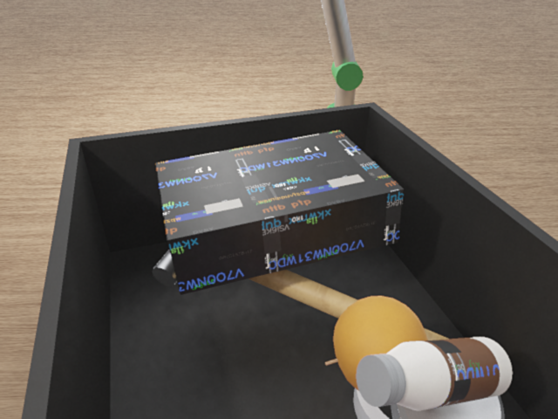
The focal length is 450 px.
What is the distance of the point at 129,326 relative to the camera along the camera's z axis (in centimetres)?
51.1

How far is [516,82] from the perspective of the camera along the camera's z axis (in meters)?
1.216

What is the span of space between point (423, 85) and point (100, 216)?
92.7 cm

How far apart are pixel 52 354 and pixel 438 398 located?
0.241 meters

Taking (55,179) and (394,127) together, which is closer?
(394,127)

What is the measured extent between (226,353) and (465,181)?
306 millimetres

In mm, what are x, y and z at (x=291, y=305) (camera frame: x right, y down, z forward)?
(15, 114, 538)

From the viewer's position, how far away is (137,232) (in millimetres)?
615

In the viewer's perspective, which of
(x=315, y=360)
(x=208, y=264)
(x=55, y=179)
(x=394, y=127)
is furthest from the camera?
(x=55, y=179)

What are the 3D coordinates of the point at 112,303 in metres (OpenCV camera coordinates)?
(-0.200, 0.113, 0.541)

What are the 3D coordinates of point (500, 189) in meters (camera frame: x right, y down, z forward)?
(0.376, -0.033, 0.761)

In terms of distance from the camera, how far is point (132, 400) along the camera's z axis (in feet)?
1.428

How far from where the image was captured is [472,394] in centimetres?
30.0

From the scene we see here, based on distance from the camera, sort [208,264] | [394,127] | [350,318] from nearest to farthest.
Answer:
[350,318], [208,264], [394,127]

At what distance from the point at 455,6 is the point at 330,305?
210.8 centimetres

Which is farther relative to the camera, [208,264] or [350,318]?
[208,264]

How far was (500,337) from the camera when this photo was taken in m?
0.440

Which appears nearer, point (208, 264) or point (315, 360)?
point (208, 264)

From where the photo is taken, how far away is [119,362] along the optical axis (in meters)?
0.471

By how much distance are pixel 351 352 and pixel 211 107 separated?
2.739 feet

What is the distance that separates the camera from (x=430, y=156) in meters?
0.502

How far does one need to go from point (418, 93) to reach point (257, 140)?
2.293ft

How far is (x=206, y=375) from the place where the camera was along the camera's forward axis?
1.502ft
